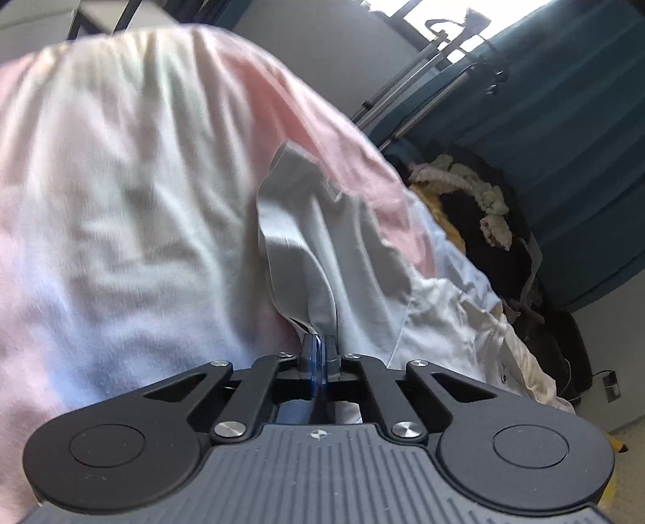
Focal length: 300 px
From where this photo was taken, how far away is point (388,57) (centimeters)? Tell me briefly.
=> Somewhere near 108.1cm.
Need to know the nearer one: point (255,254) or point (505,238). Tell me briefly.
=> Going with point (255,254).
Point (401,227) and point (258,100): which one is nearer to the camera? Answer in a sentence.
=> Point (258,100) sits closer.
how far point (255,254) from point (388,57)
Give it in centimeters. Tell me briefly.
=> Looks like 134.6cm.
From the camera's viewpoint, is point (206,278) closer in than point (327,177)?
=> Yep
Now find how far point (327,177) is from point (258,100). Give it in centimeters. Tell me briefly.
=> About 10.1cm, straight-line.
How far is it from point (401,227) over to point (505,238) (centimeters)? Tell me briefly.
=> approx 96.1cm
